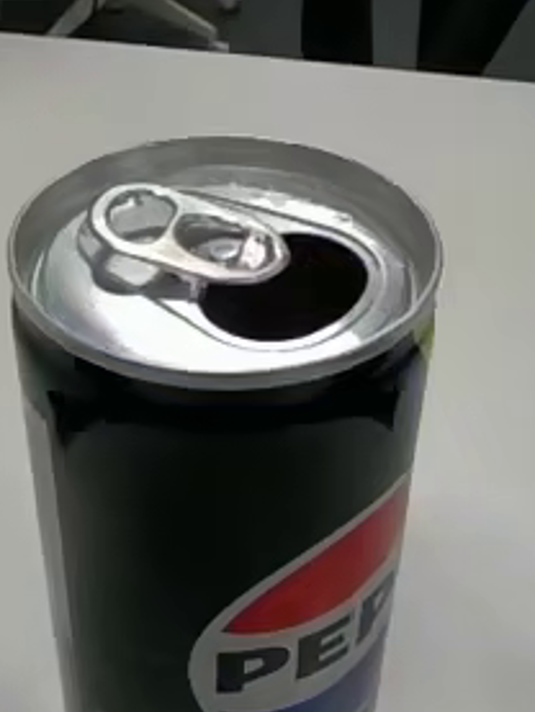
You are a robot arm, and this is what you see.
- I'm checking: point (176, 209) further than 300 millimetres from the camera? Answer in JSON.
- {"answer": false}
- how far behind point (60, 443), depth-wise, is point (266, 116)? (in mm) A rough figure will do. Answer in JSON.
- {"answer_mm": 255}
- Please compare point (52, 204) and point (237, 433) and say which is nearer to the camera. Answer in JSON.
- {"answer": "point (237, 433)"}
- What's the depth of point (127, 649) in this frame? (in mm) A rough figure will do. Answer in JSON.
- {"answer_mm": 134}
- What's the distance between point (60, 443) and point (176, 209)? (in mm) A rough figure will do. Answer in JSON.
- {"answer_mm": 33}
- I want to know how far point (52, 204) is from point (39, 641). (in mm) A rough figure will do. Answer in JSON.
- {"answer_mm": 103}
